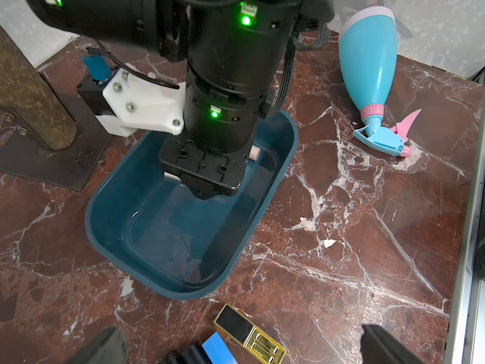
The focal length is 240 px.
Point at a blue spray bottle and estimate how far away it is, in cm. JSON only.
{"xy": [369, 30], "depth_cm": 36.1}
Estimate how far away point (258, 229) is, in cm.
31.4
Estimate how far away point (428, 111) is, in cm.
40.3
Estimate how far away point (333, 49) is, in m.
0.47
